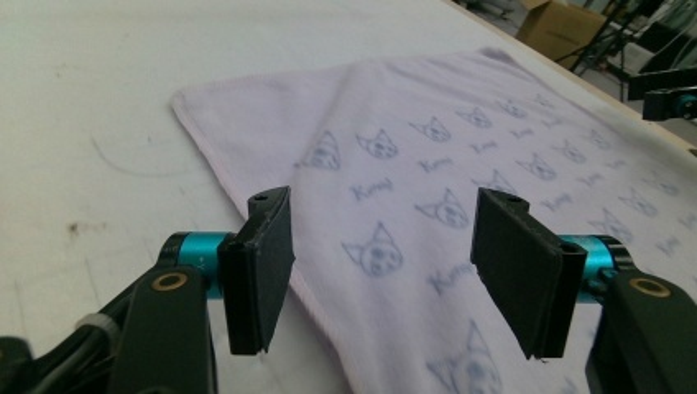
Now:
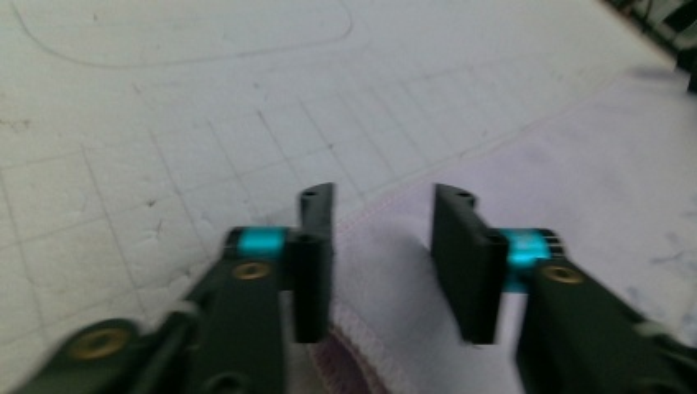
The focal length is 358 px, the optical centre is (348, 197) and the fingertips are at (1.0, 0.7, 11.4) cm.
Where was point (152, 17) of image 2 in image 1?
[190, 133]
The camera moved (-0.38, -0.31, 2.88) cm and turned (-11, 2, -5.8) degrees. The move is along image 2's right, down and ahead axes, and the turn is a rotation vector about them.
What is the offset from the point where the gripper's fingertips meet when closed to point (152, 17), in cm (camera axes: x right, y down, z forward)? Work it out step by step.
Same point in image 1: (190, 133)
Lens distortion: small
Without the rotation = (190, 133) rotated by (11, -2, 5.8) degrees = (176, 39)
Shift in x = 176 − 152 = 24 px
Pixels from centre = 176 − 348 = -172 px
Depth = (focal length × move right − pixels from centre × move ahead) / shift = (358 × (-0.38) − (-172) × 2.88) / 24 = (-136.04 − (-495.36)) / 24 = 359.32 / 24 = 15.0 cm
Right of the camera = (x − centre x) × depth / focal length = (152 − 348) × 15.0 / 358 = -8.2 cm
Down from the camera = (y − centre y) × depth / focal length = (17 − 197) × 15.0 / 358 = -7.5 cm
Offset = (right, down, depth) − fingertips = (-8.2, -7.5, 15.0) − (1.0, 0.7, 11.4) = (-9.2, -8.2, 3.6) cm
Would closing now pinch that exact spot? no
